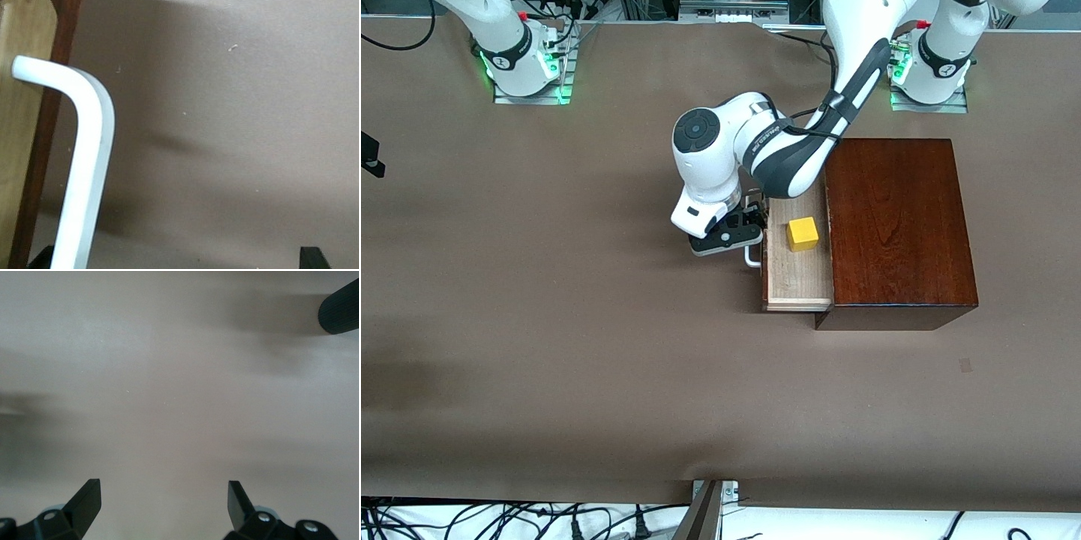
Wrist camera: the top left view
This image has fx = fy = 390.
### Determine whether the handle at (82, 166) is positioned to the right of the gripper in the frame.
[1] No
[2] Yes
1

